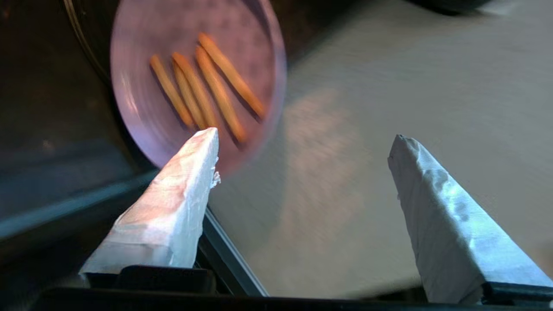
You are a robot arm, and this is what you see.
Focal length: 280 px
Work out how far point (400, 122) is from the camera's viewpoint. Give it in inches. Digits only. 10.5
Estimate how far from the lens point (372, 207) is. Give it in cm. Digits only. 29.6
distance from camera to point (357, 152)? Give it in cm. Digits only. 28.8
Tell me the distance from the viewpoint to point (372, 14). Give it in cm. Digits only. 25.3
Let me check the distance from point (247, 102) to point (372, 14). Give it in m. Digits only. 0.141
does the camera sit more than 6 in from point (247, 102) Yep.
